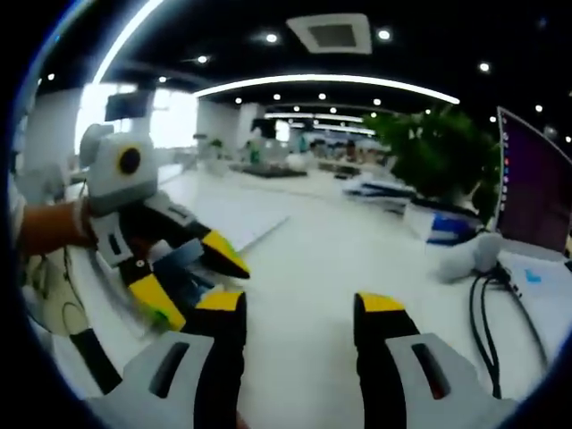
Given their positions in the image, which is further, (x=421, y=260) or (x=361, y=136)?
(x=361, y=136)

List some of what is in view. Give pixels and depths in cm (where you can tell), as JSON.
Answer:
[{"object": "monitor", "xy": [534, 183]}, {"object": "plant", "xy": [433, 147], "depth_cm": 26.9}]

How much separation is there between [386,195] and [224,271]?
19.13 inches

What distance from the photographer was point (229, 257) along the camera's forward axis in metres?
0.135

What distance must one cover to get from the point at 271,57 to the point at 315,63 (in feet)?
2.922

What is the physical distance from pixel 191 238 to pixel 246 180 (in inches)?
20.86

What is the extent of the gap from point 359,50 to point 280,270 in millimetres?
3282

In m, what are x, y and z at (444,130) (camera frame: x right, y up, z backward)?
(0.281, 0.147, -0.256)

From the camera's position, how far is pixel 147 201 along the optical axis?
0.139 meters

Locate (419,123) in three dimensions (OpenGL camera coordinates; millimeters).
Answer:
(272, 187, -324)

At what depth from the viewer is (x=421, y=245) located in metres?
0.249

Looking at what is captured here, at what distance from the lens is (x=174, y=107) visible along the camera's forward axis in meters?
3.580

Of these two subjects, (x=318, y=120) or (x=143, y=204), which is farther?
(x=318, y=120)

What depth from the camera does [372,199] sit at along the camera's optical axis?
48.4 centimetres

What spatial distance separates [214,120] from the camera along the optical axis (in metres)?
4.769

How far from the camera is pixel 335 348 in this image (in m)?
0.097

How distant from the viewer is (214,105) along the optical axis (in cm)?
464.4

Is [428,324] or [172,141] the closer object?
[428,324]
